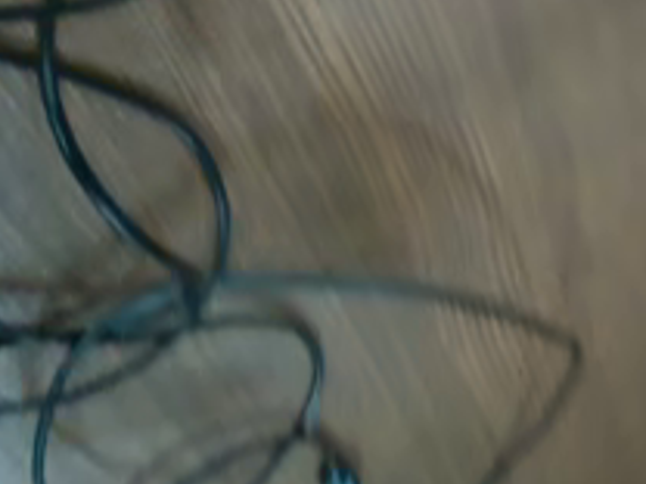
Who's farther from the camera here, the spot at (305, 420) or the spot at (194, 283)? The spot at (305, 420).
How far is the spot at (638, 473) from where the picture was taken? 0.516 metres.
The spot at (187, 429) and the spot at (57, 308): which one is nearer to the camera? The spot at (57, 308).
